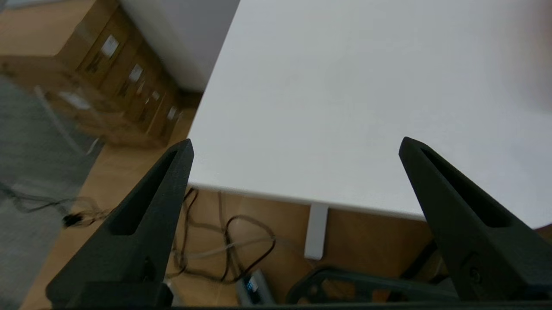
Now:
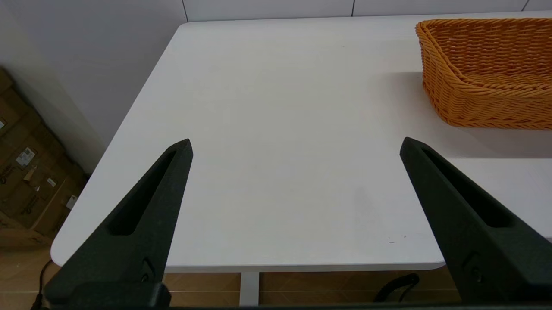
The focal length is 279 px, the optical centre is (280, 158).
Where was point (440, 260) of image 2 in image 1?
hidden
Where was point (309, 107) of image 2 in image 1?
[405, 44]
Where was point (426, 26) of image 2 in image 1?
out of view
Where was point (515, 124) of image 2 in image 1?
out of view
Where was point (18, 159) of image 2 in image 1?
[130, 75]
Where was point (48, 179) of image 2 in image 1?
[153, 92]
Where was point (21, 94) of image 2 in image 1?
[126, 14]
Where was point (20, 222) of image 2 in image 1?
[138, 128]
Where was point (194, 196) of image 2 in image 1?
[282, 136]
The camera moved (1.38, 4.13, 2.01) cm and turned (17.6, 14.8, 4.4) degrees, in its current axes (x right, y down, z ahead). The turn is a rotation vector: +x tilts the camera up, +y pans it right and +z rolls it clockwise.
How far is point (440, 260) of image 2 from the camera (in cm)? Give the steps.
Match in image 1: hidden, so can't triangulate
Depth by eye: about 27.6 cm
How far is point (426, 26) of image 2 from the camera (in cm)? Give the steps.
Match in image 1: out of view, so can't triangulate
Depth by eye: about 43.8 cm
